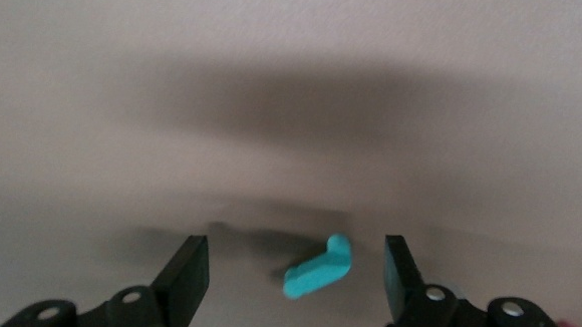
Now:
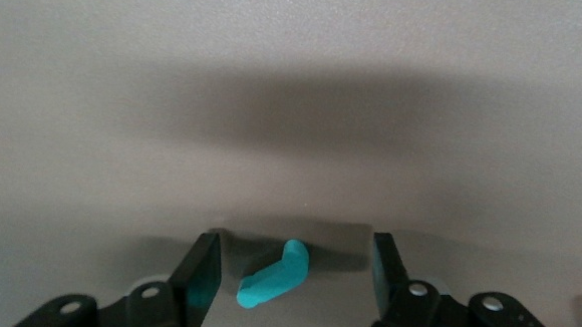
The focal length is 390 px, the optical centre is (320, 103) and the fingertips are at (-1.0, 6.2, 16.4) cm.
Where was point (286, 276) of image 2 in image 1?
[330, 268]
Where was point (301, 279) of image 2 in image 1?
[344, 272]
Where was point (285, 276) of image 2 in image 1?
[329, 268]
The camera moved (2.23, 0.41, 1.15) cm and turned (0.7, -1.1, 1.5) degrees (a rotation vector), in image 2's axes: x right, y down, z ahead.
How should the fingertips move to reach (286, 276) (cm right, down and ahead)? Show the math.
Same point in image 1: (330, 268)
Lens distortion: small
With the camera's turn undone = (330, 268) rotated by (-0.7, 1.1, -1.5) degrees = (342, 273)
Disparity in x = 342 - 286 = 56 px
Pixels from centre = 342 - 320 = 22 px
Depth = (focal length * move right - pixels from centre * move ahead) / disparity = (390 * 2.23 - 22 * 1.15) / 56 = (869.7 - 25.3) / 56 = 844.4 / 56 = 15.1 cm
Right of the camera = (x - centre x) * depth / focal length = (286 - 320) * 15.1 / 390 = -1.3 cm
Down from the camera = (y - centre y) * depth / focal length = (276 - 103) * 15.1 / 390 = 6.7 cm
From the fingertips = (right, down, depth) - fingertips = (-1.3, 6.7, 15.1) - (-1.0, 6.2, 16.4) = (-0.3, 0.5, -1.3) cm
Between the fingers? yes
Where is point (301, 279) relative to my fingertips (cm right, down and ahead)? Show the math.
Same point in image 1: (344, 272)
Lens distortion: small
With the camera's turn undone = (344, 272) rotated by (-0.7, 1.1, -1.5) degrees = (356, 277)
Disparity in x = 356 - 301 = 55 px
Pixels from centre = 356 - 320 = 36 px
Depth = (focal length * move right - pixels from centre * move ahead) / disparity = (390 * 2.23 - 36 * 1.15) / 55 = (869.7 - 41.4) / 55 = 828.3 / 55 = 15.1 cm
Right of the camera = (x - centre x) * depth / focal length = (301 - 320) * 15.1 / 390 = -0.7 cm
Down from the camera = (y - centre y) * depth / focal length = (279 - 103) * 15.1 / 390 = 6.8 cm
From the fingertips = (right, down, depth) - fingertips = (-0.7, 6.8, 15.1) - (-1.0, 6.2, 16.4) = (0.3, 0.6, -1.3) cm
Between the fingers? yes
